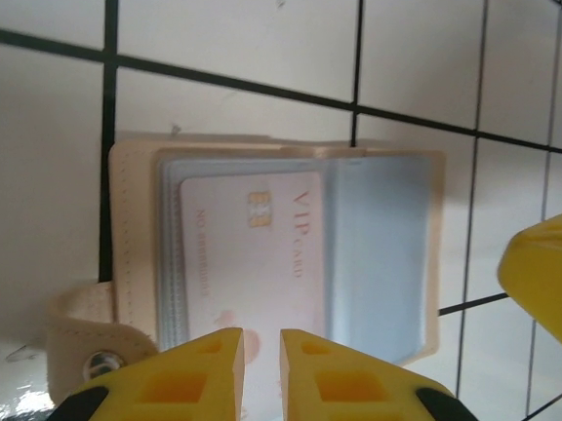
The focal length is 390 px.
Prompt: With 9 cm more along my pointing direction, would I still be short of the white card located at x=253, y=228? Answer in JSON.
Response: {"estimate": false}

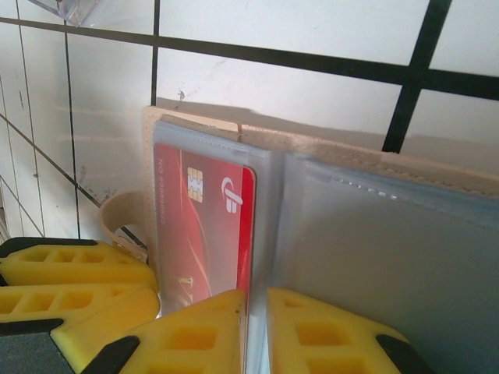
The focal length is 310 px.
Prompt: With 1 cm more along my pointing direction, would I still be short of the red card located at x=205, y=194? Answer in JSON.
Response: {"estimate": true}

